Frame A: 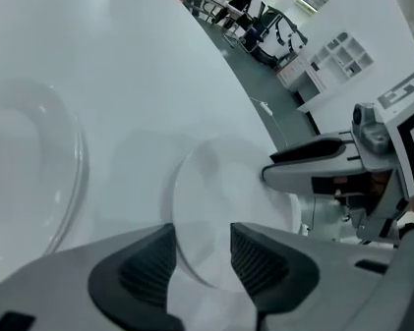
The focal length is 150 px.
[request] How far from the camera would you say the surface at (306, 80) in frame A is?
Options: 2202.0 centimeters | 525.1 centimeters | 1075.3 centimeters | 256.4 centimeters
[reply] 256.4 centimeters
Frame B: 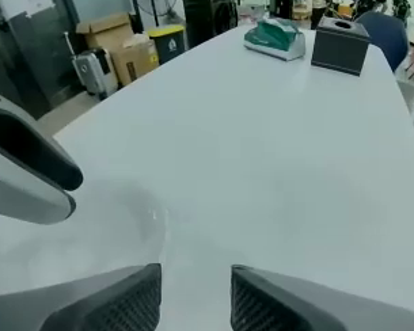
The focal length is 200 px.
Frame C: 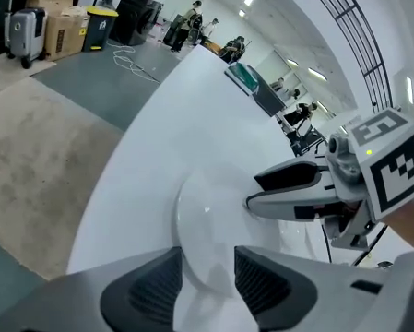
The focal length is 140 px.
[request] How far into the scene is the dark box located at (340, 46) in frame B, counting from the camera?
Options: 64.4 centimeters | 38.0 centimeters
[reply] 38.0 centimeters
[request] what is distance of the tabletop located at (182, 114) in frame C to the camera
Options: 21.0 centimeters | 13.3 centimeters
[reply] 21.0 centimeters
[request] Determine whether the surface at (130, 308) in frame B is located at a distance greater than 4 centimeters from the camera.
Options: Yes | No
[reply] Yes
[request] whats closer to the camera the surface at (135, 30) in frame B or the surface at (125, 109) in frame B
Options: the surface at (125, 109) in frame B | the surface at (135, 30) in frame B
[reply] the surface at (125, 109) in frame B
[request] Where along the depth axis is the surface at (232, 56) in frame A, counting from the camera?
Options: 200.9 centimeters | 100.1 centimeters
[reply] 200.9 centimeters
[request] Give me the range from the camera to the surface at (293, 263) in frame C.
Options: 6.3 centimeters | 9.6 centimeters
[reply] 6.3 centimeters
